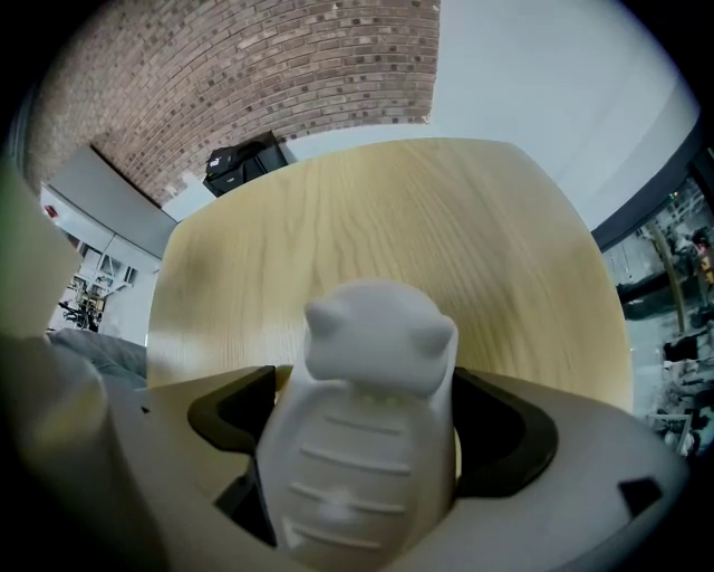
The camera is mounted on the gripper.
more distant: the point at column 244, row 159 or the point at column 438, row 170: point at column 244, row 159
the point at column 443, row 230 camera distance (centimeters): 12.8
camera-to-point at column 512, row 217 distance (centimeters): 13.0
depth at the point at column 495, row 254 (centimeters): 11.7
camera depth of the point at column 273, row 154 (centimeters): 87.8
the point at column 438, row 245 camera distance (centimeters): 12.3
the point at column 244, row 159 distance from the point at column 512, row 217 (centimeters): 113.9
